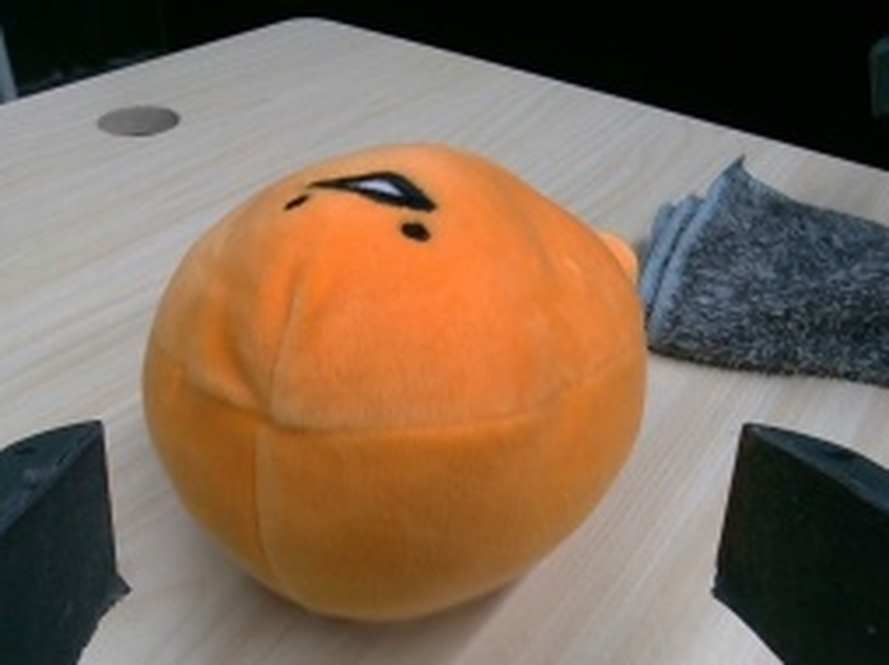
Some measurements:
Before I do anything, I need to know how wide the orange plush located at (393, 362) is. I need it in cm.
10.4 cm
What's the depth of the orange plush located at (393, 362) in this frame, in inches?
5.3 in
